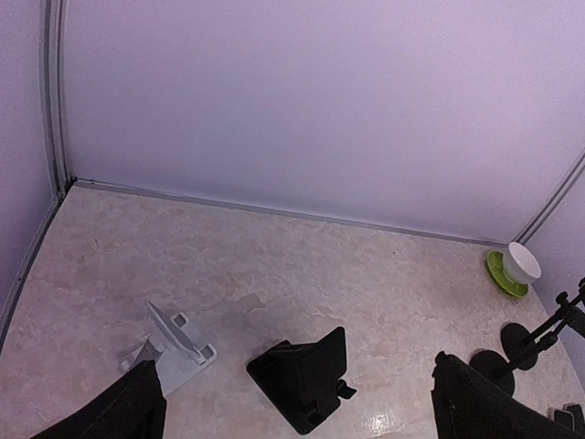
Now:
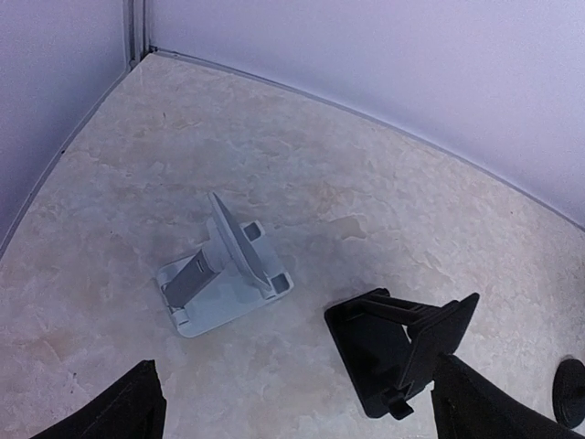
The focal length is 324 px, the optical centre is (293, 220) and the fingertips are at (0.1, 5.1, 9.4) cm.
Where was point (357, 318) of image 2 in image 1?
[272, 365]
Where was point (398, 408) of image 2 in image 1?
[315, 420]
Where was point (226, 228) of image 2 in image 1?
[161, 322]
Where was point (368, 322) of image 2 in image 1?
[280, 366]
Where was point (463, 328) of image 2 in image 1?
[343, 353]
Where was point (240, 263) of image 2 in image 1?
[176, 344]
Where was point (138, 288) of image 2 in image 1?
[108, 376]
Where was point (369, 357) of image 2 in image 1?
[287, 391]
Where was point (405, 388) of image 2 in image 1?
[312, 403]
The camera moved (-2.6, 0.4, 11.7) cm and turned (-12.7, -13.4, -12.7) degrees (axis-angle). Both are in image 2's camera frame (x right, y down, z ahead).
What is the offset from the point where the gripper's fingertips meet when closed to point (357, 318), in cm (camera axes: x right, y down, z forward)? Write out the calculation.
Same point in image 1: (272, 365)
Lens distortion: too large to triangulate
Depth ≈ 28.9 cm
Right of the camera ≈ 6.0 cm
Down from the camera ≈ 9.2 cm
Offset = (right, down, depth) - fingertips = (6.0, 9.2, 28.9) - (0.1, 5.1, 9.4) = (5.9, 4.1, 19.5) cm
Between the fingers? no
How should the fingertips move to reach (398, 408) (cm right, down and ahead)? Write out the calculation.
Same point in image 1: (315, 420)
Lens distortion: significant, but it mostly cancels in the depth
With the camera's turn undone = (315, 420) rotated by (12.7, 13.4, 12.7) degrees = (352, 344)
Shift in y = 344 - 408 = -64 px
Pixels from centre = 344 - 220 = 124 px
Depth = (focal length × move down - pixels from centre × move ahead) / shift = (324 × 0.4 - 124 × 11.7) / (-64) = (129.6 - 1450.8) / (-64) = -1321.2 / (-64) = 20.6 cm
Right of the camera ≈ 7.9 cm
Down from the camera ≈ 14.2 cm
Offset = (right, down, depth) - fingertips = (7.9, 14.2, 20.6) - (0.1, 5.1, 9.4) = (7.8, 9.1, 11.2) cm
Between the fingers? no
